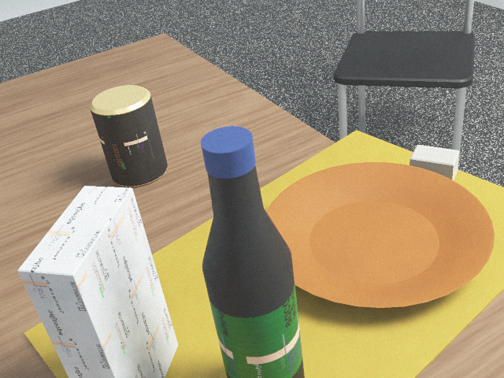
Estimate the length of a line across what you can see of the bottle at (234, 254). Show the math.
Real span ≈ 5.5 cm
Edges: (203, 258), (289, 249)
Span in pixels = √((289 - 203)² + (258 - 249)²) = 86 px
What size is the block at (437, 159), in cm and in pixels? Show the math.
Real span ≈ 5.0 cm
Edges: (414, 151), (457, 166)
Span in pixels = √((457 - 414)² + (166 - 151)²) = 46 px
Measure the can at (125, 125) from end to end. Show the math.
Real span ≈ 12.6 cm
Edges: (116, 86), (141, 186)
Span in pixels = √((141 - 116)² + (186 - 86)²) = 103 px
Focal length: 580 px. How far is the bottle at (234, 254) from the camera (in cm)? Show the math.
Distance from the camera = focal length · real span / span in pixels = 580 · 5.5 / 86 = 37.1 cm
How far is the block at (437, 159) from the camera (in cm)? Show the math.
Distance from the camera = focal length · real span / span in pixels = 580 · 5.0 / 46 = 63.0 cm
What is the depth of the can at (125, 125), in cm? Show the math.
Distance from the camera = focal length · real span / span in pixels = 580 · 12.6 / 103 = 71.0 cm
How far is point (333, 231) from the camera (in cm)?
60.2
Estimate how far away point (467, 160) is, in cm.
222.3
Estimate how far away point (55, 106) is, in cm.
95.7
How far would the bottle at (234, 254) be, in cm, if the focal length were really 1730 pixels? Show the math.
Distance from the camera = focal length · real span / span in pixels = 1730 · 5.5 / 86 = 110.6 cm
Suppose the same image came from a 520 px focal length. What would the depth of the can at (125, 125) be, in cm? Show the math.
Distance from the camera = focal length · real span / span in pixels = 520 · 12.6 / 103 = 63.6 cm
